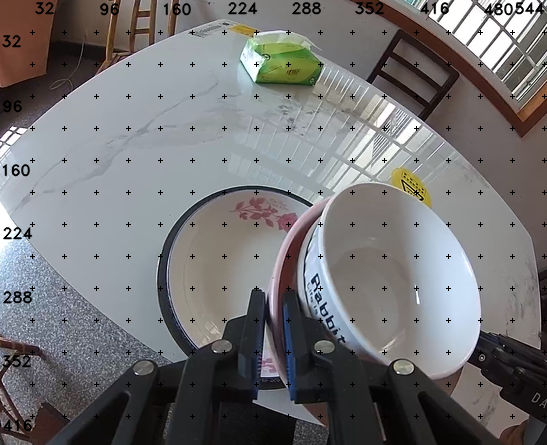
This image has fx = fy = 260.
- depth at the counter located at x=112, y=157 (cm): 26
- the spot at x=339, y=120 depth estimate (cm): 41
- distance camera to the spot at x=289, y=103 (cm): 40
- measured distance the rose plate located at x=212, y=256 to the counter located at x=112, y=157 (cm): 18
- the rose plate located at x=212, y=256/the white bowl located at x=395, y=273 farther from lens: rose plate
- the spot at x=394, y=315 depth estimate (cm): 14
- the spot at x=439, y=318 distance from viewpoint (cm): 13
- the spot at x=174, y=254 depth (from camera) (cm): 19
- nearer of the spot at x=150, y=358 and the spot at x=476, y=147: spot at x=150, y=358
